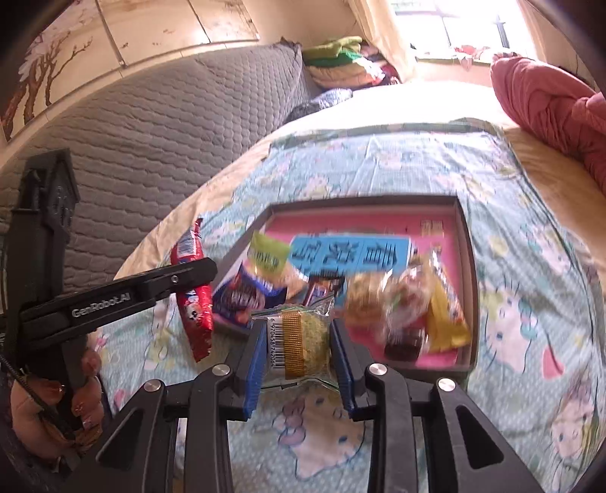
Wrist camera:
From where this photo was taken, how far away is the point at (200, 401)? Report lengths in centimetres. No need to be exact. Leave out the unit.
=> 6
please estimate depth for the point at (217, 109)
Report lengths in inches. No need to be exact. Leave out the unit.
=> 30
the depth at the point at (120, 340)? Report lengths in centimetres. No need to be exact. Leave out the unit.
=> 29
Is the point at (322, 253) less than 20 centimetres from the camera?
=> Nope
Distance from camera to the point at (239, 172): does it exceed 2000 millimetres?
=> Nope
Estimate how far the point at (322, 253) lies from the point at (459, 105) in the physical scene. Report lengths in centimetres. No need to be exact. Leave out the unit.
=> 86
